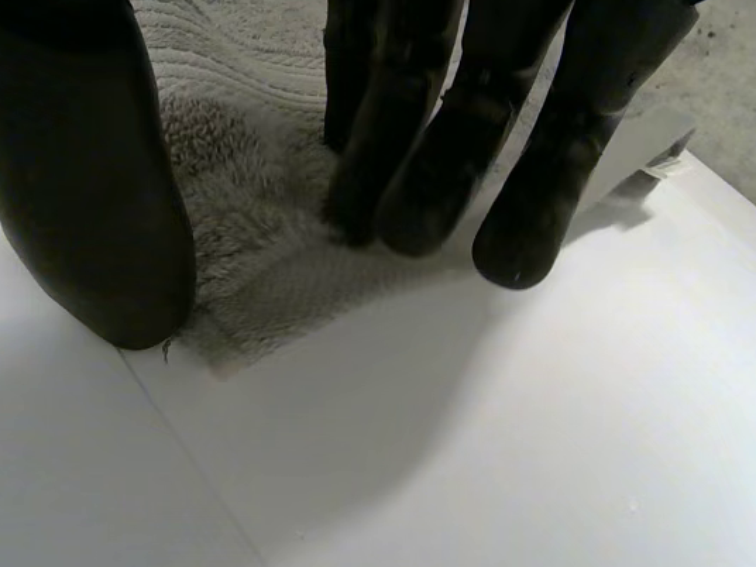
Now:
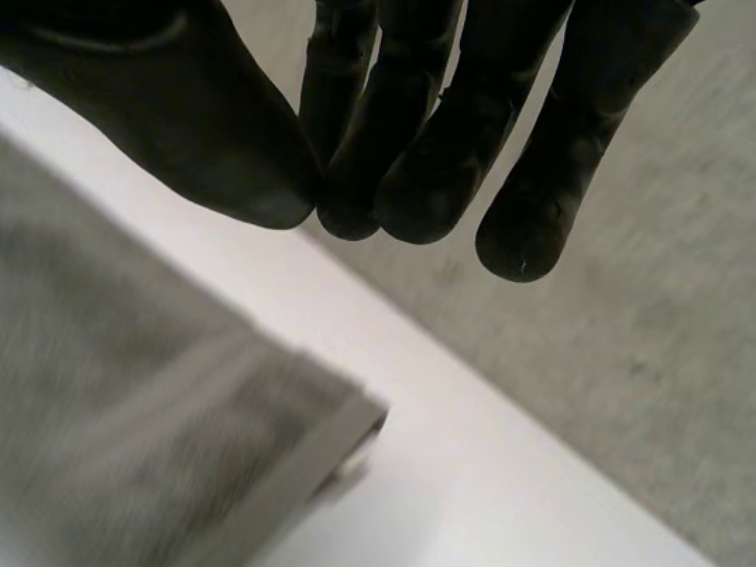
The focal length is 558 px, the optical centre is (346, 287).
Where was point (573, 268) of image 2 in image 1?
out of view
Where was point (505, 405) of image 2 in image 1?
[753, 210]
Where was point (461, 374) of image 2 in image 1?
[700, 168]
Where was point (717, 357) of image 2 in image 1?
out of view
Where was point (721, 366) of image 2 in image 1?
out of view
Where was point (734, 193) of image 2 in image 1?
out of view
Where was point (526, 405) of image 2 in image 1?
out of view
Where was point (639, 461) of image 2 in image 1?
out of view
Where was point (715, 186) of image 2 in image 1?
out of view
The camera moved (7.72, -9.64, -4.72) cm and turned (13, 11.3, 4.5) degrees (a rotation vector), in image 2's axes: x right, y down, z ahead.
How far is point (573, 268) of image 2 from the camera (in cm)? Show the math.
In image 1: out of view, so can't triangulate
Estimated depth ≈ 54.3 cm
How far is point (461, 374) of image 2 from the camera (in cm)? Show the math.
In image 1: (700, 168)
Lens distortion: small
Without the rotation = (700, 168) rotated by (-13, -11.3, -4.5) degrees = (550, 281)
Shift in y = 281 - 374 = -93 px
Pixels from centre = 281 - 287 = -6 px
Depth = (focal length × move down - pixels from centre × move ahead) / shift = (558 × (-9.64) - (-6) × (-4.72)) / (-93) = (-5379.12 - 28.32) / (-93) = -5407.44 / (-93) = 58.1 cm
